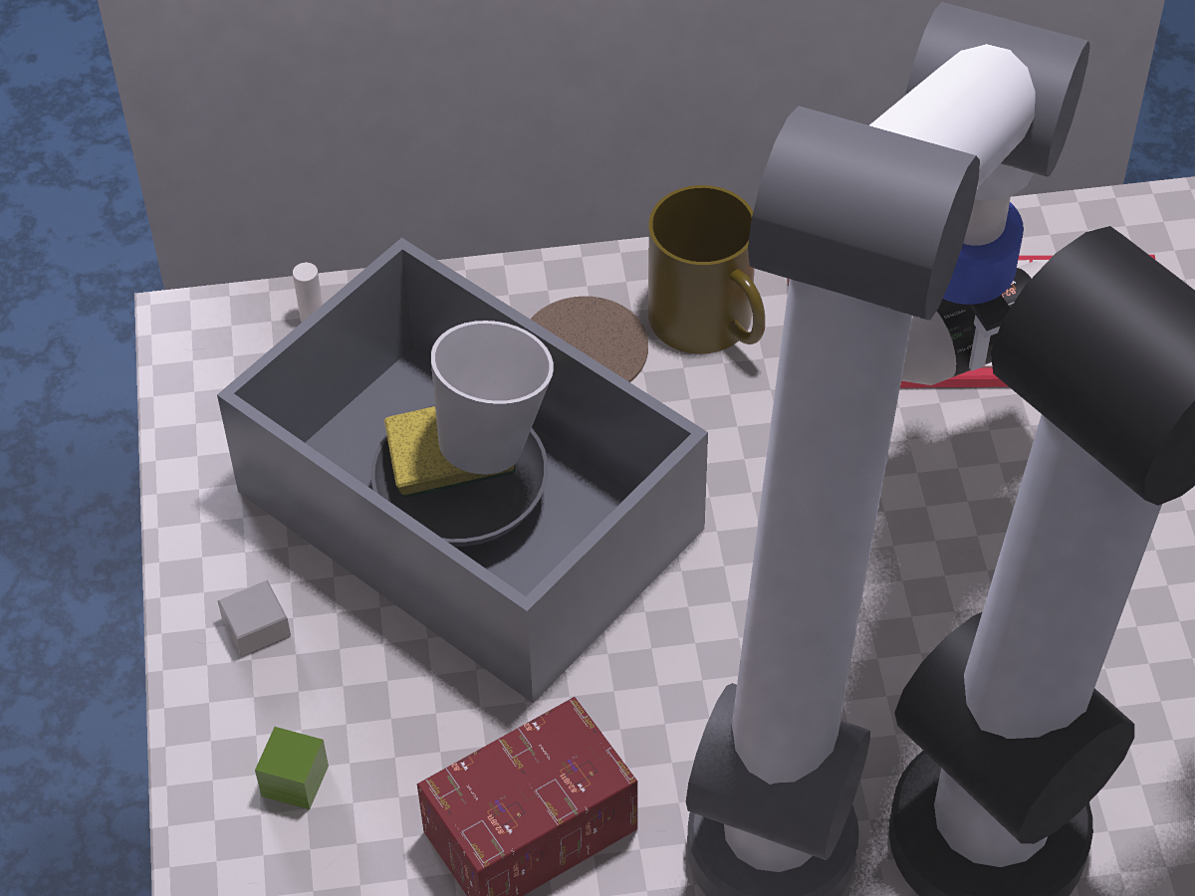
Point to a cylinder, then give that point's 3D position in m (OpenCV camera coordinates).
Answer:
[307,289], at (-0.231, -0.127, 1.961)

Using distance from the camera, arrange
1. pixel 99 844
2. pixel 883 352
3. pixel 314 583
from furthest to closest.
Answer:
pixel 99 844 → pixel 314 583 → pixel 883 352

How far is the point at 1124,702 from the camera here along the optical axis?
177.3cm

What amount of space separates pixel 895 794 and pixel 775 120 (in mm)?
836

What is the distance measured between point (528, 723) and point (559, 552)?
20.1 cm

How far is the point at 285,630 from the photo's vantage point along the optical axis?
1808 millimetres

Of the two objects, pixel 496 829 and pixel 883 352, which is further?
pixel 496 829

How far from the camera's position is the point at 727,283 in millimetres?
1914

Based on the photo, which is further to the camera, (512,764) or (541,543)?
(541,543)

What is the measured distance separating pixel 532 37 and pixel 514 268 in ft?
0.897

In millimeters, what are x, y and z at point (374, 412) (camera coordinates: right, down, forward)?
(-175, -28, 1940)

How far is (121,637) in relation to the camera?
2893 millimetres

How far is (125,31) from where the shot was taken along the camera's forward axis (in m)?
2.128

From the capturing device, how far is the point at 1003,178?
1.595 metres

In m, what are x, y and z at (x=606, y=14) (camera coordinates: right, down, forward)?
(0.008, -0.386, 2.189)

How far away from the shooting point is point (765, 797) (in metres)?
1.575

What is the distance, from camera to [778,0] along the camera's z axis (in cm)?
220.3

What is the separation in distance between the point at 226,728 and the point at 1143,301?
0.783m
